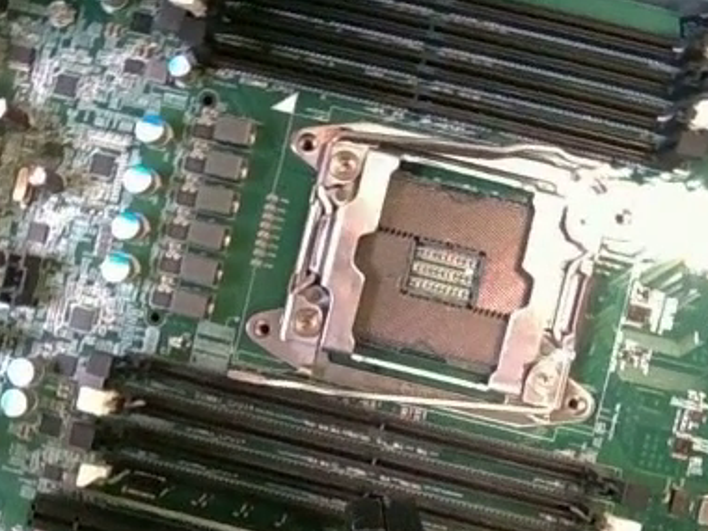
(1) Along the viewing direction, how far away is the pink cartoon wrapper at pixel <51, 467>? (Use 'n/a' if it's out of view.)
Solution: n/a
(2) How far does the point at <420, 483> lie from the point of view of this shot?
Solution: 20.9 centimetres
(3) Estimate depth: the CPU socket at pixel <433, 274>. (Use 'n/a' if it's out of view.)
Solution: 21.5 centimetres
(4) From this vantage point, how far off is the point at <28, 304>?
Solution: 21.4 centimetres
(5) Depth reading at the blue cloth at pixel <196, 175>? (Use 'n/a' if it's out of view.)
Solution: n/a
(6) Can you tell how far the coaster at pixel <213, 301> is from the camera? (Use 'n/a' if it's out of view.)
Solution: n/a
